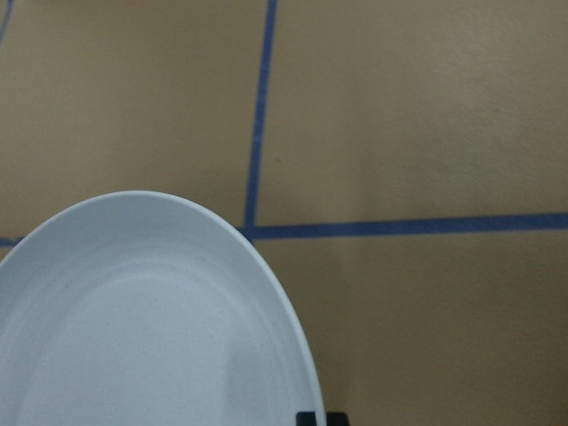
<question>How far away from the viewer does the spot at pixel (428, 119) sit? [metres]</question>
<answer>about 0.294 m</answer>
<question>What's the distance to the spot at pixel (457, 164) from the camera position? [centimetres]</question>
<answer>about 27.6 cm</answer>
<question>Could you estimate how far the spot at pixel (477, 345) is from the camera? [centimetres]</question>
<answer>about 24.0 cm</answer>
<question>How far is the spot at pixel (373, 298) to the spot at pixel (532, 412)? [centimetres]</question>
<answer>about 10.3 cm</answer>
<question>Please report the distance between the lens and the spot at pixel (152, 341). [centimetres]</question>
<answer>about 21.1 cm</answer>
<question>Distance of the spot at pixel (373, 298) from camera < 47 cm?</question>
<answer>yes</answer>
